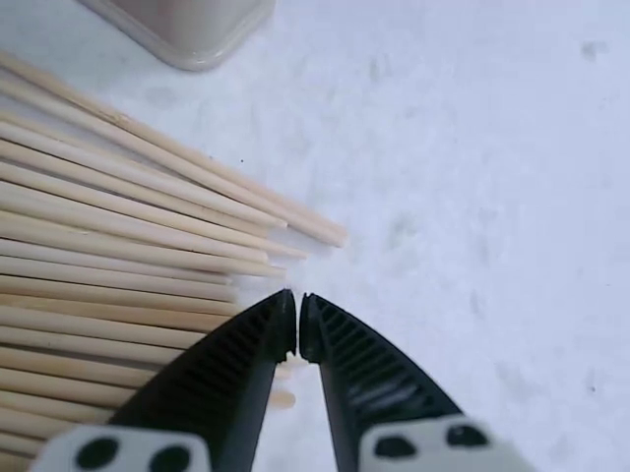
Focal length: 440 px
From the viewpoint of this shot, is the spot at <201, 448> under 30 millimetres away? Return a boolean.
False

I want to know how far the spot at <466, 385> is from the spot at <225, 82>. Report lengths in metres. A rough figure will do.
Approx. 0.17 metres

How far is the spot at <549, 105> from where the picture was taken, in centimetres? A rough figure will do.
Approx. 25 centimetres

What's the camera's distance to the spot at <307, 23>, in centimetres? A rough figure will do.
Approx. 23 centimetres

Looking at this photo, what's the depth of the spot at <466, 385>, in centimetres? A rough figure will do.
Approx. 19 centimetres

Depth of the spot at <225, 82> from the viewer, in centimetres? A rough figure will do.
Approx. 20 centimetres

